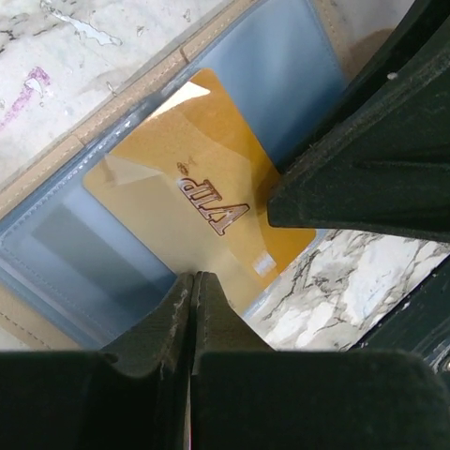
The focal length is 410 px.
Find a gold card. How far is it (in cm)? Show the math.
Pixel: (182, 182)
Opposite edges: (154, 252), (260, 146)
Size in pixels = √((260 − 154)² + (252 − 146)²) = 150 px
Real size ≈ 5.5 cm
Depth = focal length × real size ÷ size in pixels = 410 × 5.5 ÷ 150 = 15.0 cm
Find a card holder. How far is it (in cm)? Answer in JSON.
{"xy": [74, 280], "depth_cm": 13.9}
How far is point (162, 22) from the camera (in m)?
0.128
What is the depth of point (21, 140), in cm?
12.1
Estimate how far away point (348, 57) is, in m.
0.164
